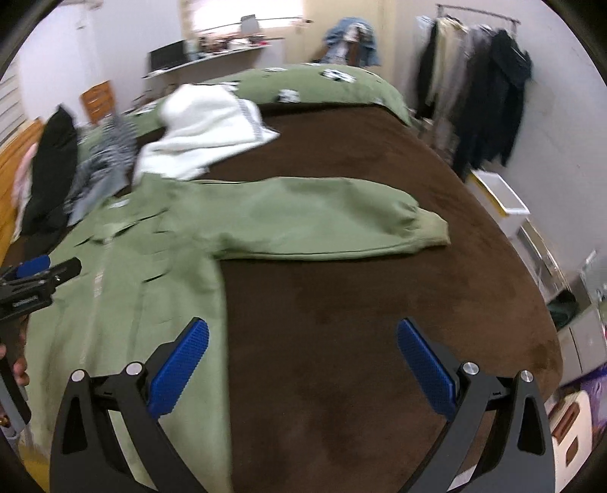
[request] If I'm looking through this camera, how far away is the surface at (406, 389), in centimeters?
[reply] 22.1 cm
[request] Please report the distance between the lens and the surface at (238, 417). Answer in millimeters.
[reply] 213 mm
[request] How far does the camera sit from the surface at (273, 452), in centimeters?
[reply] 18.6 cm
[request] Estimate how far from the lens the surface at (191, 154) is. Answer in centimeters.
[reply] 55.1 cm
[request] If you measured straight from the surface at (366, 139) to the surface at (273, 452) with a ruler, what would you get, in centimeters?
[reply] 70.2 cm
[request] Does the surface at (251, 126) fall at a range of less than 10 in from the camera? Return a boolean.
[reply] False
